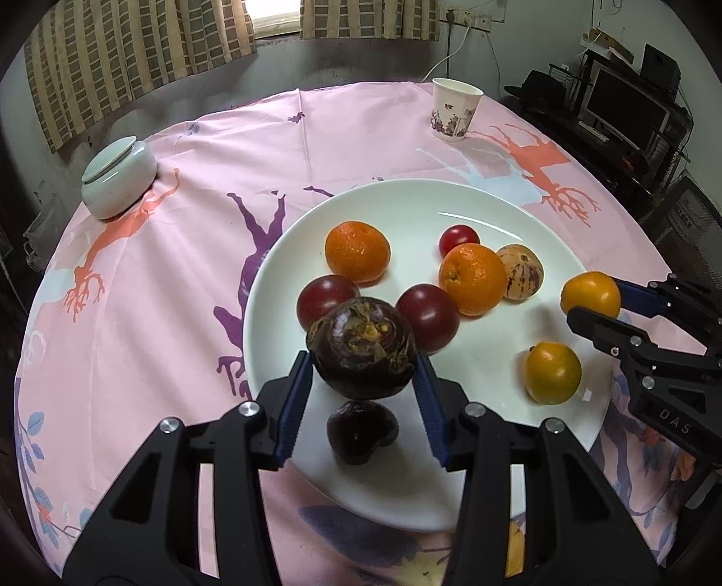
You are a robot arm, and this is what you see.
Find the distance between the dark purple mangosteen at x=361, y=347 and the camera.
That's 103 mm.

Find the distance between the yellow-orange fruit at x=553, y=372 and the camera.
That's 125 mm.

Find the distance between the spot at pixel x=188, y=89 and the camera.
That's 646 mm.

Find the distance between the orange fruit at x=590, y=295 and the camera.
That's 120 mm.

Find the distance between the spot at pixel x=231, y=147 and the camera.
That's 334 mm.

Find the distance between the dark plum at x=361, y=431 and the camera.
That's 118 mm.

